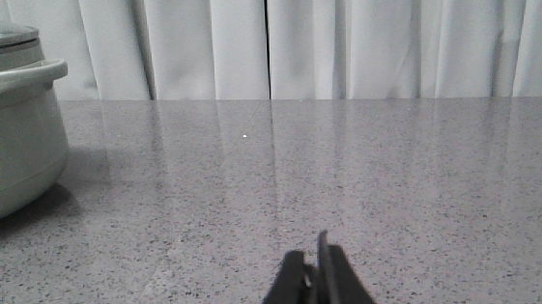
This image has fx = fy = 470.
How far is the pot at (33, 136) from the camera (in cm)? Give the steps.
Physical size ≈ 14.2 cm
Edge pixels: (34, 28), (34, 199)
Size in pixels = 199 − 28 = 171 px
Distance = focal length × physical size / size in pixels = 470 × 14.2 / 171 = 39.0 cm
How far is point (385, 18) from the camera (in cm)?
72.7
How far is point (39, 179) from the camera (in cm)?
38.6
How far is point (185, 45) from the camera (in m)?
0.76
